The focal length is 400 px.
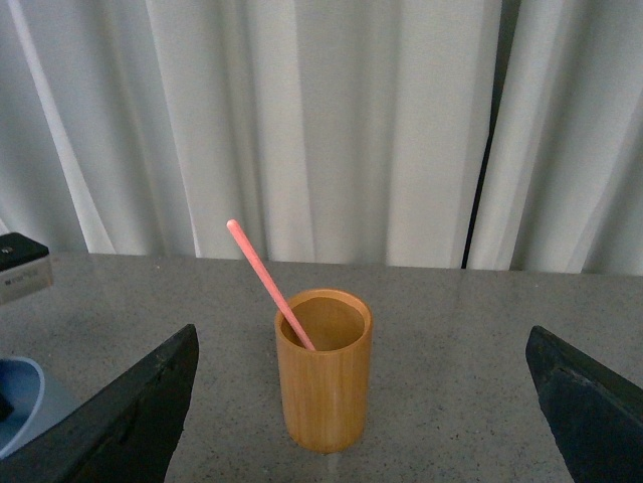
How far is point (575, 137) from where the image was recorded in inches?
20.10

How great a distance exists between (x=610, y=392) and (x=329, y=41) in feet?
1.581

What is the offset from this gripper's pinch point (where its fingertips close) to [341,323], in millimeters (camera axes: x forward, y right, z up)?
(264, 9, -47)

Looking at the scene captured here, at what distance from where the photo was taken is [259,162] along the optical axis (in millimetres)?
586

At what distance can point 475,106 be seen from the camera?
0.490 meters

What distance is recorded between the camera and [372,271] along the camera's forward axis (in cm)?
61.9

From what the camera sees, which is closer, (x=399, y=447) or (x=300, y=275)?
(x=399, y=447)

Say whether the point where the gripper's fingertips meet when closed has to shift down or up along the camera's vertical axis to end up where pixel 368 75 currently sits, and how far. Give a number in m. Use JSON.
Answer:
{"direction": "up", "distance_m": 0.242}

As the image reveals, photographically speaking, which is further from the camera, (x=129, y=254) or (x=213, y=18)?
(x=129, y=254)

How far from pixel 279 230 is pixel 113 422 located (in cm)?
55.9

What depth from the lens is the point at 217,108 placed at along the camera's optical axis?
53.3 cm

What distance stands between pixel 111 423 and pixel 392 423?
1.203ft

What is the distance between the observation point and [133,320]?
1.728 ft

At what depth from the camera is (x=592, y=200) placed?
1.750 feet

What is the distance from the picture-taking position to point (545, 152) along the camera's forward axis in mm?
539

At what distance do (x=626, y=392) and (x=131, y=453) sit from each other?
9.2 centimetres

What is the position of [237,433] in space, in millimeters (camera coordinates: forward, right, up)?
(380, -81, -178)

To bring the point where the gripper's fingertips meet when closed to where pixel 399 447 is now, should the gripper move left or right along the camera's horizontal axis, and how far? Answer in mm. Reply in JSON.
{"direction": "right", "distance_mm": 63}

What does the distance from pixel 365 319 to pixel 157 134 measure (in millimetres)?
453

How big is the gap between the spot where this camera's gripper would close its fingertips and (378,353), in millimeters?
386

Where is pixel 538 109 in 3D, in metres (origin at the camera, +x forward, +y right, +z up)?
(0.479, 0.260, 0.166)

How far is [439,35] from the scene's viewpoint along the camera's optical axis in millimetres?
452

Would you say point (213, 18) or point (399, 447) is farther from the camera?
point (213, 18)

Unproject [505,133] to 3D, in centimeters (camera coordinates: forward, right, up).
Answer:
(50.6, 23.3, 14.4)

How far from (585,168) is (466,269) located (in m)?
0.208

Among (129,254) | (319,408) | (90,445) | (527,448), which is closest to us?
(90,445)

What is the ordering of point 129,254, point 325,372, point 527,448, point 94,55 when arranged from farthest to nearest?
point 129,254 → point 94,55 → point 527,448 → point 325,372
